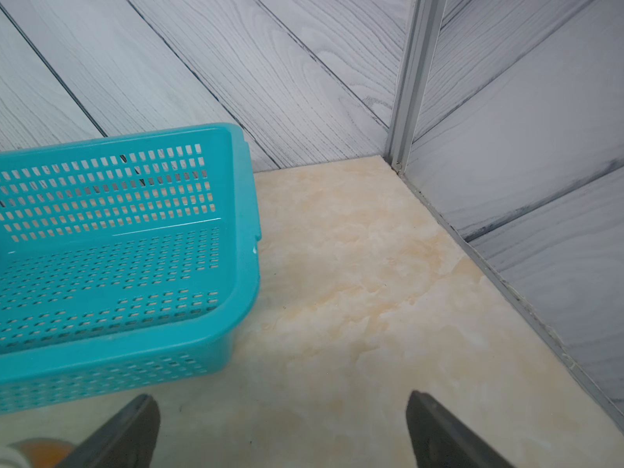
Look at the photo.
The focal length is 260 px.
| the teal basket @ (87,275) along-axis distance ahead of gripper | 7.2 inches |
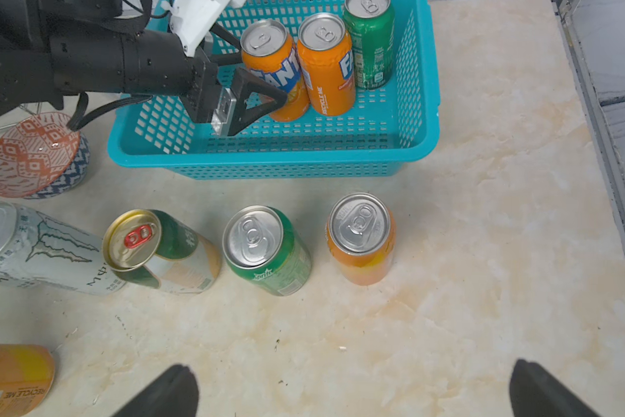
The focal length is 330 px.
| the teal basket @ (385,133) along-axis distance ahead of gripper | 14.3 inches |
